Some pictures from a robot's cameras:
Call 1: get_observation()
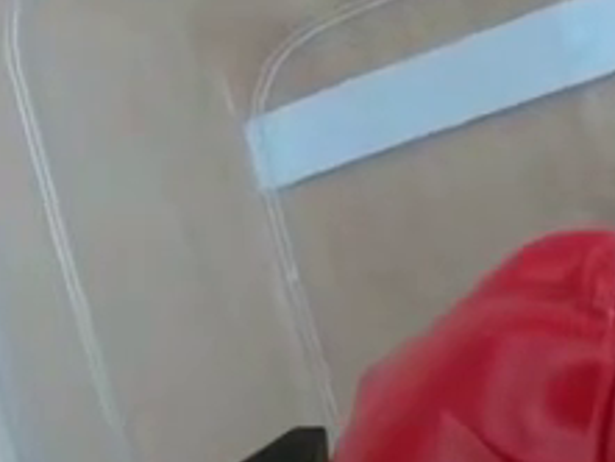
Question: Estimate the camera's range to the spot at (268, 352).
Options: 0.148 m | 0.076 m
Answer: 0.148 m

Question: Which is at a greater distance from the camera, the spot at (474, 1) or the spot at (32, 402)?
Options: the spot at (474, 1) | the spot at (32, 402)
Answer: the spot at (32, 402)

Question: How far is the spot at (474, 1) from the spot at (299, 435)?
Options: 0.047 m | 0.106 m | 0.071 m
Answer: 0.071 m

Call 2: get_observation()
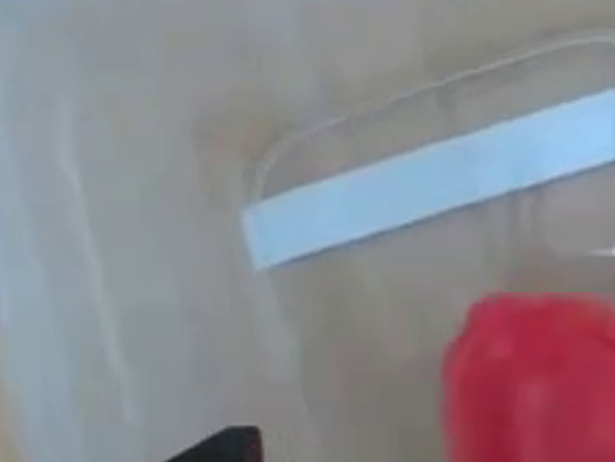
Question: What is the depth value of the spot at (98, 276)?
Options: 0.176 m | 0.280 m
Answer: 0.176 m

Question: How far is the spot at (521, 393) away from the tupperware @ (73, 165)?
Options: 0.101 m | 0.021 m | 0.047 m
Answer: 0.101 m

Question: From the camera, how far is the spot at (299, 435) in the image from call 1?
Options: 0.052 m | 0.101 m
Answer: 0.101 m

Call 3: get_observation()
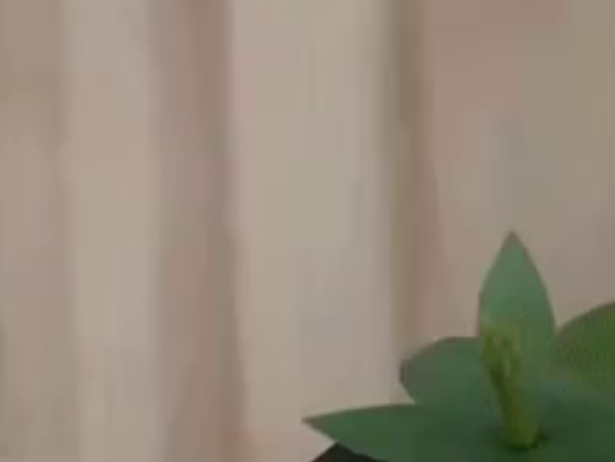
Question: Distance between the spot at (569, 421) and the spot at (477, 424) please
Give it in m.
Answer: 0.009 m

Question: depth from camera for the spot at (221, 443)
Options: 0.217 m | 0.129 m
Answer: 0.217 m

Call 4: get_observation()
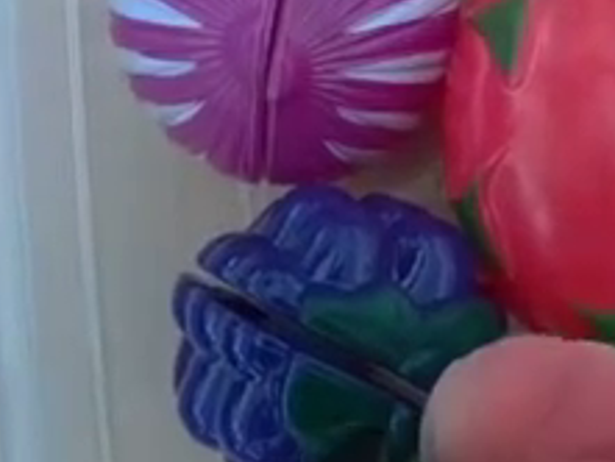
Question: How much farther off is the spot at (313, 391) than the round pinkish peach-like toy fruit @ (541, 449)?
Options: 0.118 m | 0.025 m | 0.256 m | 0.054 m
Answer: 0.025 m

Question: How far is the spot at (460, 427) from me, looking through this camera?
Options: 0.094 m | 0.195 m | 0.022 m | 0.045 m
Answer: 0.094 m

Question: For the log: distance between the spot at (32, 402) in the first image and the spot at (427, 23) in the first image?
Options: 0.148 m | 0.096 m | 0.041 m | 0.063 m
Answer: 0.096 m

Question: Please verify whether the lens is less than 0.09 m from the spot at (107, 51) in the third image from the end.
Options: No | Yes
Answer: No

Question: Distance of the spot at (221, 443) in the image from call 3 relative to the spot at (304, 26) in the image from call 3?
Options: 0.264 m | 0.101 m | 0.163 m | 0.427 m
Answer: 0.101 m

